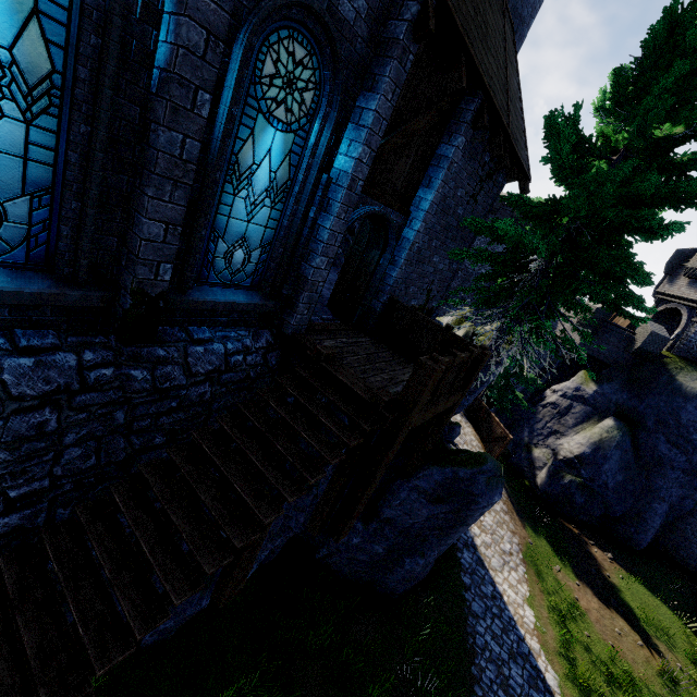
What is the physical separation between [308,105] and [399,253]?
4172 mm

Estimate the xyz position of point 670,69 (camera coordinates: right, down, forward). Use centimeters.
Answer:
(646, -560, 699)

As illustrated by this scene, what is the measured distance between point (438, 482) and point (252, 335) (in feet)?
19.6

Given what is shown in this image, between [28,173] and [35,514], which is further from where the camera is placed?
[35,514]

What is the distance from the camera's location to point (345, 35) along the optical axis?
497cm

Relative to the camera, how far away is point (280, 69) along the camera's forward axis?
463cm

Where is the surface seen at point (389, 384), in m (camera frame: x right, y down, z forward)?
(0.81, 0.72, 6.90)

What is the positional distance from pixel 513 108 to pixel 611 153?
115 inches

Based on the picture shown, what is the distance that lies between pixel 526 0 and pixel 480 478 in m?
16.4

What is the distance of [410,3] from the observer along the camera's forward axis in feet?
16.7

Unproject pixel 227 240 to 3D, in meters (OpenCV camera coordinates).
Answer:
(-1.88, -1.68, 5.39)

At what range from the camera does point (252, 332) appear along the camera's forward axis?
21.8 feet

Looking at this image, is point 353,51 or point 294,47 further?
point 353,51

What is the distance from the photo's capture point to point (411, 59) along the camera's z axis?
5.50 metres

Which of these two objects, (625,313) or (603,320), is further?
(603,320)

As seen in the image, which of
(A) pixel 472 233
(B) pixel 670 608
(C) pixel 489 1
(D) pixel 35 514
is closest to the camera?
(D) pixel 35 514

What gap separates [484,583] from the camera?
1389 cm

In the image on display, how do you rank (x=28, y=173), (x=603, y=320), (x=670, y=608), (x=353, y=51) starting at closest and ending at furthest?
1. (x=28, y=173)
2. (x=353, y=51)
3. (x=670, y=608)
4. (x=603, y=320)

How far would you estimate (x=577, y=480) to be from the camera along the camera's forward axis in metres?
20.6

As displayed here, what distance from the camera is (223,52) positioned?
401 cm

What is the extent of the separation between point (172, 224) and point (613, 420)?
25794 millimetres

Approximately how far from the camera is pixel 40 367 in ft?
12.8

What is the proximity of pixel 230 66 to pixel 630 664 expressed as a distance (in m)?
21.6
